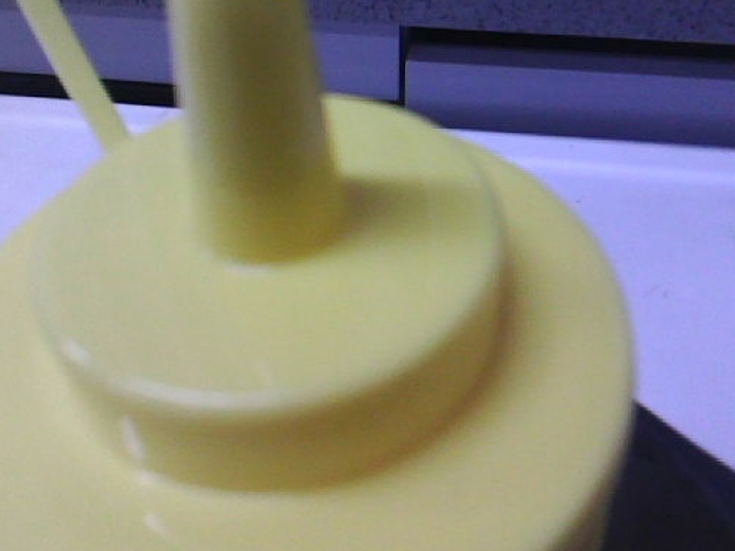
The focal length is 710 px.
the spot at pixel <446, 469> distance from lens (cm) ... 6.2
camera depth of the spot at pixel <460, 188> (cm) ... 7.5
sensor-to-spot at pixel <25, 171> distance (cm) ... 33.8
